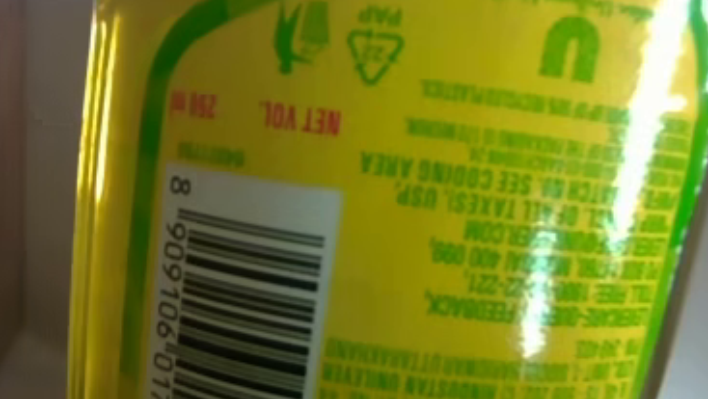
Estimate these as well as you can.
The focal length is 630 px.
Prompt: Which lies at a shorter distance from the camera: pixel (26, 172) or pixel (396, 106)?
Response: Pixel (396, 106)

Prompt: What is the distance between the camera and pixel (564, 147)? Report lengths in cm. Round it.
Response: 5 cm

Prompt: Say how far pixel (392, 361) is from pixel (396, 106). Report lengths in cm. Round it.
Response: 2 cm

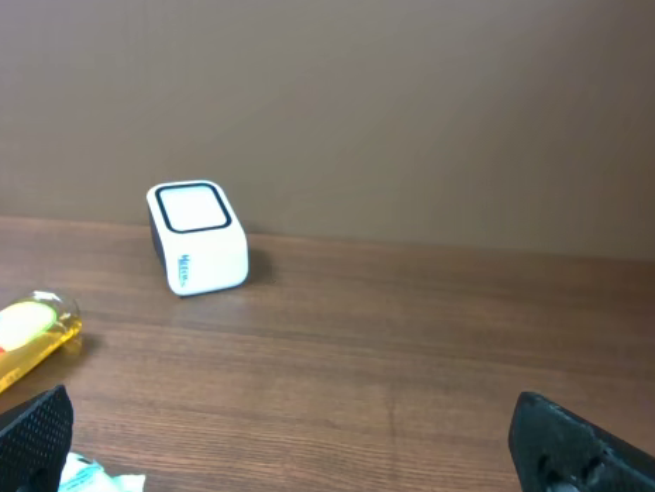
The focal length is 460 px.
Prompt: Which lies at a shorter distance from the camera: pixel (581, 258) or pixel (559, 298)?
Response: Pixel (559, 298)

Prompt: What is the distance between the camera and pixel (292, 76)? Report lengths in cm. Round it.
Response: 54 cm

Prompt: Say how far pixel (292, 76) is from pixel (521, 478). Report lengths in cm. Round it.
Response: 52 cm

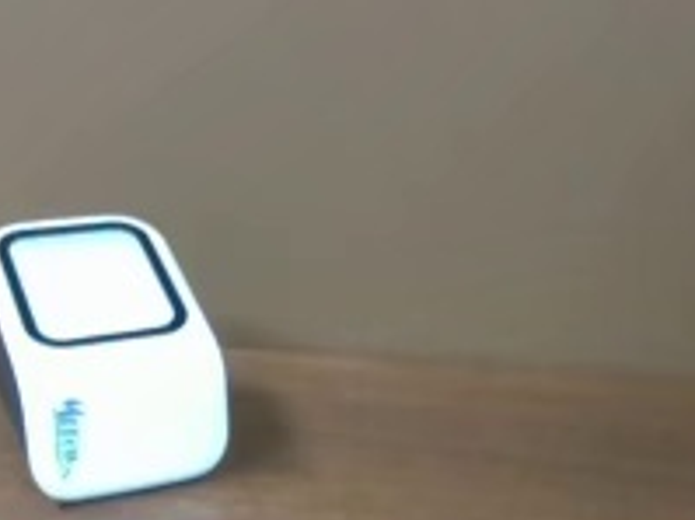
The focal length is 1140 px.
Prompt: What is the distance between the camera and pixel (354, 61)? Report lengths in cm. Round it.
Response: 58 cm

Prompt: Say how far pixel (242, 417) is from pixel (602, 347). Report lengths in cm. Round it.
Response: 20 cm

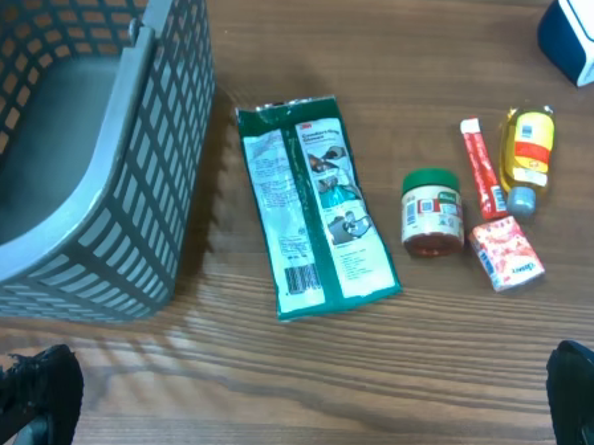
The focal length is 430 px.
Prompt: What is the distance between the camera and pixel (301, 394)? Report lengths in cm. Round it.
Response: 44 cm

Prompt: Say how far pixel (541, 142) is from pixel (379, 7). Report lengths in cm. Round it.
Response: 35 cm

